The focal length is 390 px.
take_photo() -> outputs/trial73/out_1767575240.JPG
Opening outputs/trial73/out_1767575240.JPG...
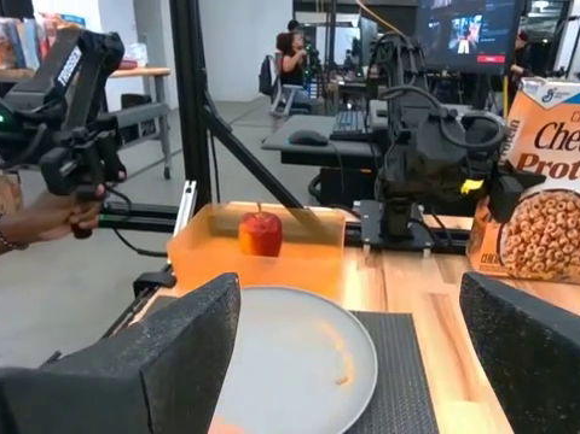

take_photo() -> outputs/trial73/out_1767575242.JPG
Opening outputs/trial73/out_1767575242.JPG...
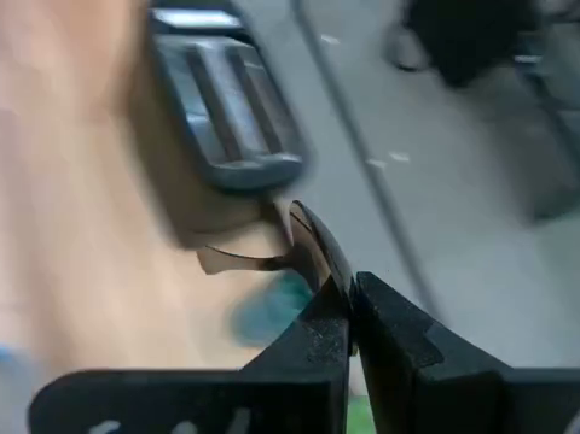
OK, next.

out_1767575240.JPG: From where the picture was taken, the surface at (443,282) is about 0.61 m away.
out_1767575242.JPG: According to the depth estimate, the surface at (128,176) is 0.48 m from the camera.
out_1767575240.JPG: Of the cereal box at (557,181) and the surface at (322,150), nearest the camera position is the cereal box at (557,181).
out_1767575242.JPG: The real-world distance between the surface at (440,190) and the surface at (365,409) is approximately 1.82 m.
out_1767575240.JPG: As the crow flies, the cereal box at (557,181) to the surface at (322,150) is 0.69 m.
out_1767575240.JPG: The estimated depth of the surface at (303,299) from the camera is 0.54 m.
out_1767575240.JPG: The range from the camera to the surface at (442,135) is 0.47 m.
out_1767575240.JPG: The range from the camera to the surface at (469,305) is 0.10 m.
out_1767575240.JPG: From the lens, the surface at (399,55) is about 0.63 m away.
